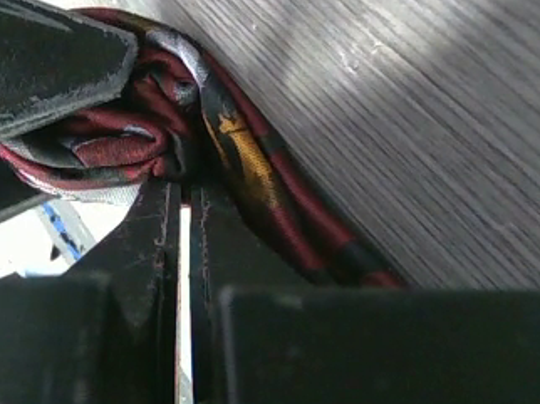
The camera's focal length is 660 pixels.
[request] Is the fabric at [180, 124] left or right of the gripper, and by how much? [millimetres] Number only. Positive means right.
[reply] -2
